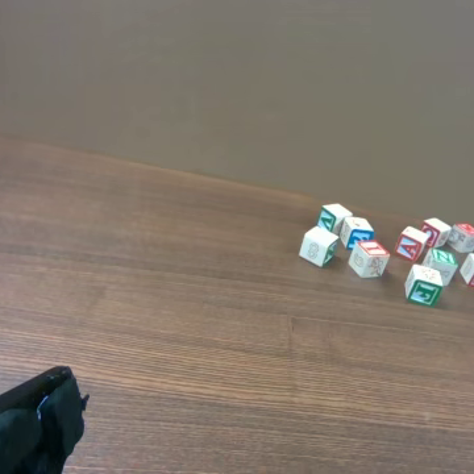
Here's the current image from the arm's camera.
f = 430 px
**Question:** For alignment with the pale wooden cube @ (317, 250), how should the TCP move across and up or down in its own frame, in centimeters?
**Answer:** right by 3.0 cm, down by 14.6 cm

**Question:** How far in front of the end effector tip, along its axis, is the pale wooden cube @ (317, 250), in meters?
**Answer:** about 0.343 m

